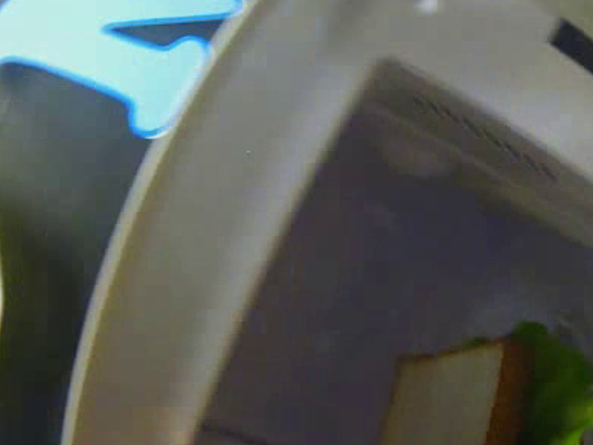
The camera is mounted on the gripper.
Input: Find the distance between the microwave at 505,23 and the camera. Report lengths in millimeters.
Output: 94 mm.
Input: Distance, the microwave at 505,23 to point 552,72 (millimeters)?
Output: 17 mm.
Input: From this vantage point, how far off is point 340,6 (millimeters)?
Output: 90 mm.
Input: camera to point 304,122 distance pls
Report lengths in millimeters.
Output: 95 mm.
Input: Between point 563,151 and point 304,122, how far is it (millimeters)?
Output: 61 mm.
